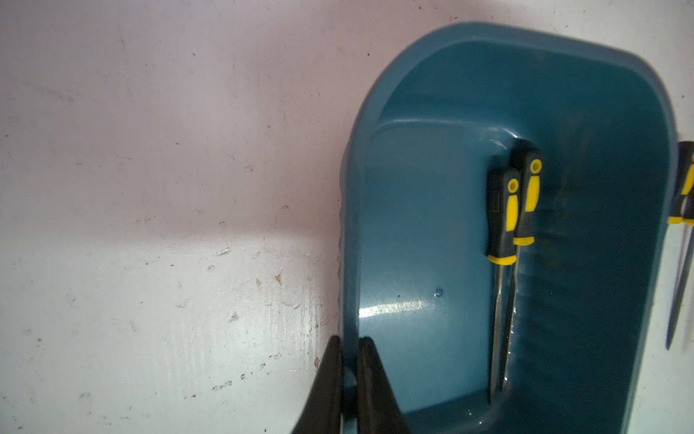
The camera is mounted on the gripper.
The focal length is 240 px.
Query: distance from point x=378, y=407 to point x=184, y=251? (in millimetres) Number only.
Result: 126
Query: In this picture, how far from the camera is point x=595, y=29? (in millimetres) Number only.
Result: 163
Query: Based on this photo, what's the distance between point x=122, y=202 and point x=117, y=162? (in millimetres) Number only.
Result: 19
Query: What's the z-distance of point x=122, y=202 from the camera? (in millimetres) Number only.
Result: 126
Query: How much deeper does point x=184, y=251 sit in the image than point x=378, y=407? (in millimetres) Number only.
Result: 74
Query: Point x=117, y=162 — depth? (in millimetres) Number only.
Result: 123
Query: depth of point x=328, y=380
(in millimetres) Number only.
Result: 71
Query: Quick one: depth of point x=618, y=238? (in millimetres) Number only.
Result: 137
